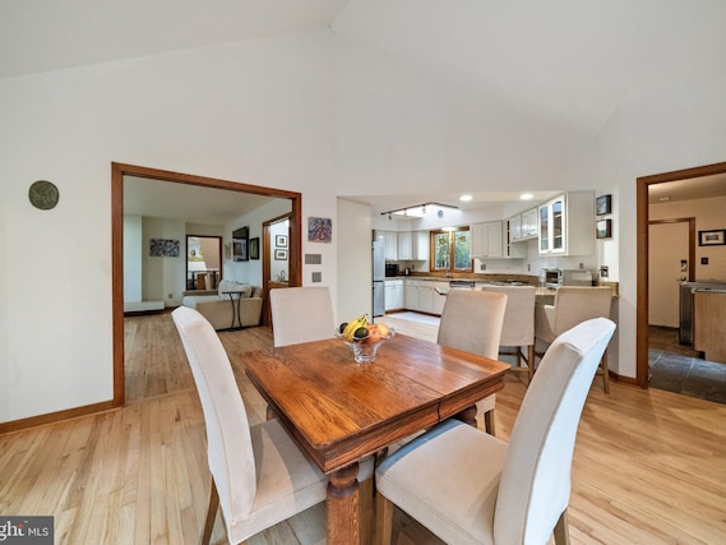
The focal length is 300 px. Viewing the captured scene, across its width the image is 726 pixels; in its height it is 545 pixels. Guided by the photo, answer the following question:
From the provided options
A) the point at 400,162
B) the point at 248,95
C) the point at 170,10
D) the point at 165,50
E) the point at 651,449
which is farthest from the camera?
the point at 400,162

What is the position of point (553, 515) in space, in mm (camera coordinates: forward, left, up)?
(902, -583, -739)

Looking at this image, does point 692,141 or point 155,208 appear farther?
point 155,208

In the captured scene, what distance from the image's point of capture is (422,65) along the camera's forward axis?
11.1 feet

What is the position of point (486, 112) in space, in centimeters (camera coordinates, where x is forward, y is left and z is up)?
(333, -139, 178)

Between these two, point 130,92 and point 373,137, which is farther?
point 373,137

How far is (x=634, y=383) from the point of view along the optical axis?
9.06ft

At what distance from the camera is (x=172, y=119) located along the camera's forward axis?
2682 mm

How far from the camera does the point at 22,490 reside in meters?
1.62

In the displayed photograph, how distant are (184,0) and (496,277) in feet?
18.4

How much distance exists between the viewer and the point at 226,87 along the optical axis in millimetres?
2936

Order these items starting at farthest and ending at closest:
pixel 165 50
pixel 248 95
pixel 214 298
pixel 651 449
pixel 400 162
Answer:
1. pixel 214 298
2. pixel 400 162
3. pixel 248 95
4. pixel 165 50
5. pixel 651 449

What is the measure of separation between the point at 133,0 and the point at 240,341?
157 inches

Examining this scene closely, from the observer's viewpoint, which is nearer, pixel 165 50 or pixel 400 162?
pixel 165 50

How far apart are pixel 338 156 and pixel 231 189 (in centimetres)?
133

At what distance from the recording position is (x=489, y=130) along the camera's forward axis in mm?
3356

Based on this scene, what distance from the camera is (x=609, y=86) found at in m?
2.68

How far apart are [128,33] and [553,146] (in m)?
3.87

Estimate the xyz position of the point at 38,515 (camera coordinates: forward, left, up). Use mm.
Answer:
(1471, 1499, -1127)

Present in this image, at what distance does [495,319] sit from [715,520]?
1253mm

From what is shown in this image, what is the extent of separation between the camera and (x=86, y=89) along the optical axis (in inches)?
92.7

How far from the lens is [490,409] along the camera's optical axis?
166cm

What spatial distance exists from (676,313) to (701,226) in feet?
4.66
